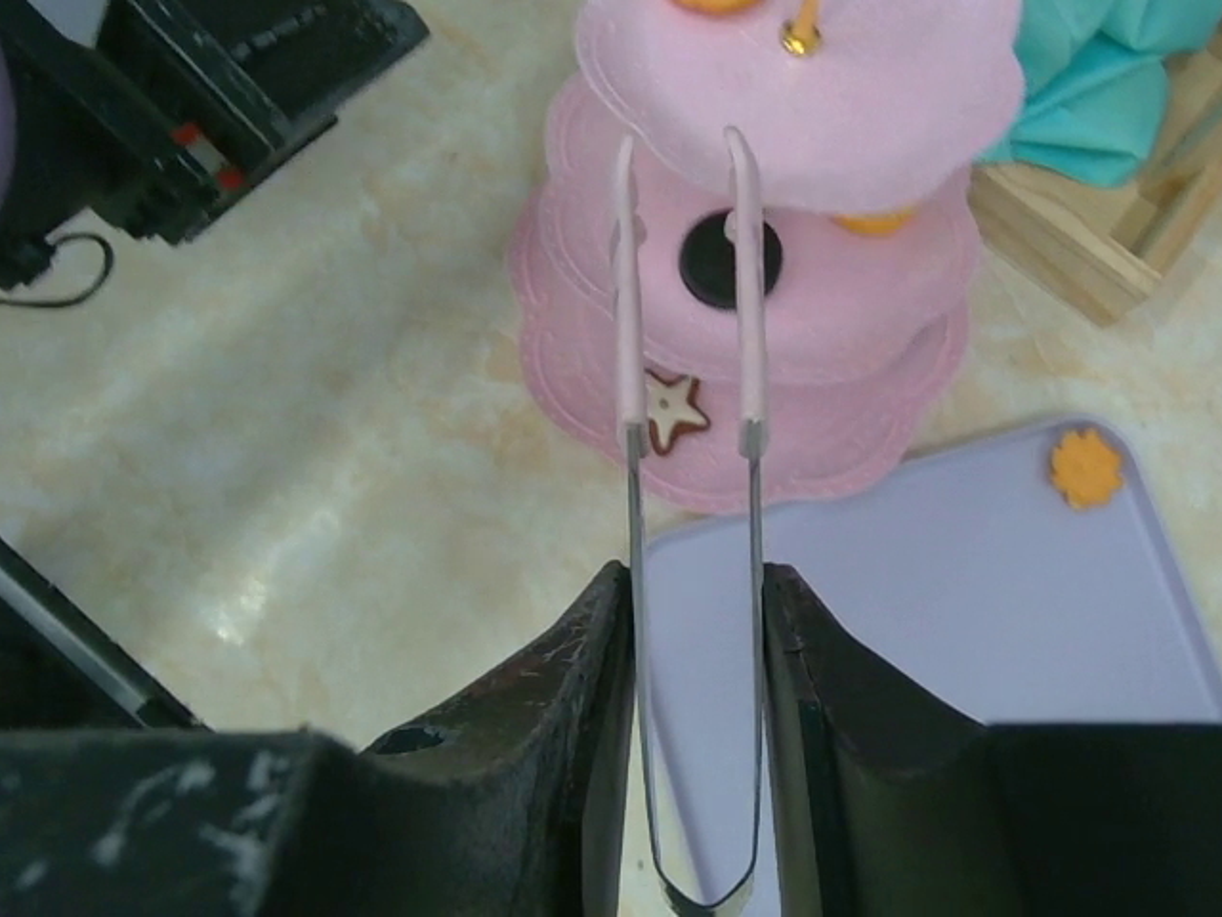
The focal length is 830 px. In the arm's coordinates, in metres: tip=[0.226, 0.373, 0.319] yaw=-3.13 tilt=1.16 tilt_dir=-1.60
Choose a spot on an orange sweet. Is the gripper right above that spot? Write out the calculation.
Orange sweet: at (1083, 463)
Spot straight below the gripper: (664, 665)
Offset right in the image ≈ 0.234 m
Offset up in the image ≈ 0.112 m
Image right, in the arm's axes = (cos(yaw), sin(yaw)) = (cos(-3.13), sin(-3.13)) = (-1.000, -0.012)
Image up, in the arm's axes = (-sin(yaw), cos(yaw)) = (0.012, -1.000)
Move = offset right * image right + offset up * image up = 0.234 * (-1.000, -0.012) + 0.112 * (0.012, -1.000) = (-0.233, -0.115) m
Target = tip + move = (0.226, 0.373) + (-0.233, -0.115) = (-0.007, 0.258) m
Length of the move = sqrt((-0.233)^2 + (-0.115)^2) = 0.260 m
Lined up (within 0.02 m)? 0.260 >= 0.02, so no
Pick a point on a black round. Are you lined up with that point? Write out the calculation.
Black round: at (707, 249)
Spot straight below the gripper: (664, 665)
Offset right in the image ≈ 0.012 m
Offset up in the image ≈ 0.174 m
Image right, in the arm's axes = (cos(yaw), sin(yaw)) = (cos(-3.13), sin(-3.13)) = (-1.000, -0.012)
Image up, in the arm's axes = (-sin(yaw), cos(yaw)) = (0.012, -1.000)
Move = offset right * image right + offset up * image up = 0.012 * (-1.000, -0.012) + 0.174 * (0.012, -1.000) = (-0.010, -0.174) m
Target = tip + move = (0.226, 0.373) + (-0.010, -0.174) = (0.216, 0.199) m
Length of the move = sqrt((-0.010)^2 + (-0.174)^2) = 0.174 m
Lined up (within 0.02 m)? 0.174 >= 0.02, so no
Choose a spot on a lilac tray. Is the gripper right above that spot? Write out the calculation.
Lilac tray: at (1011, 593)
Spot straight below the gripper: (664, 665)
Offset right in the image ≈ 0.192 m
Offset up in the image ≈ 0.041 m
Image right, in the arm's axes = (cos(yaw), sin(yaw)) = (cos(-3.13), sin(-3.13)) = (-1.000, -0.012)
Image up, in the arm's axes = (-sin(yaw), cos(yaw)) = (0.012, -1.000)
Move = offset right * image right + offset up * image up = 0.192 * (-1.000, -0.012) + 0.041 * (0.012, -1.000) = (-0.192, -0.043) m
Target = tip + move = (0.226, 0.373) + (-0.192, -0.043) = (0.034, 0.330) m
Length of the move = sqrt((-0.192)^2 + (-0.043)^2) = 0.197 m
Lined up (within 0.02 m)? 0.197 >= 0.02, so no
